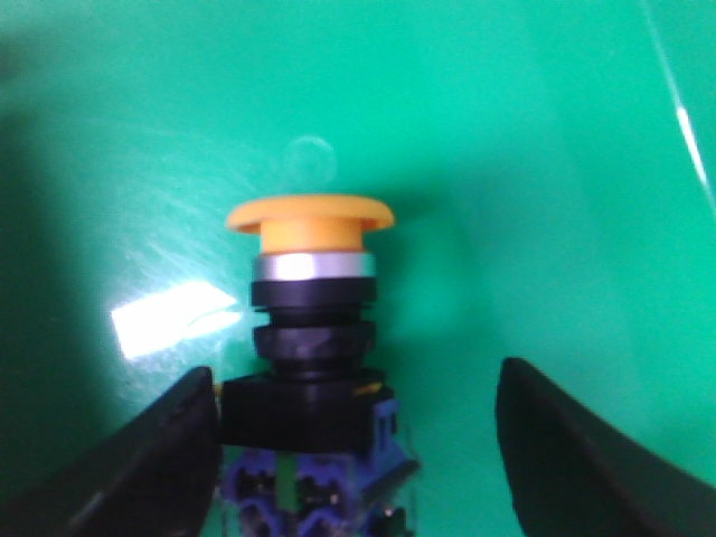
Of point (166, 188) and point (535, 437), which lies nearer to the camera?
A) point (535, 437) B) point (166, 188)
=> A
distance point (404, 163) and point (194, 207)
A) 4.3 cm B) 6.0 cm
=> B
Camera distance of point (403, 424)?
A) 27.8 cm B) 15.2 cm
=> B
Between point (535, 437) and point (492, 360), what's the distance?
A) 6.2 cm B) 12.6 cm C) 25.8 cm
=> A
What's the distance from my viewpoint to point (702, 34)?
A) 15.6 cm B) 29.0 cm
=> A
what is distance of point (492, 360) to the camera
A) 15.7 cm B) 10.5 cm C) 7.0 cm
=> A
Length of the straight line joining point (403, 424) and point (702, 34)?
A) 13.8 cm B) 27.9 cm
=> A
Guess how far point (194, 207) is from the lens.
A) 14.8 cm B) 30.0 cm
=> A
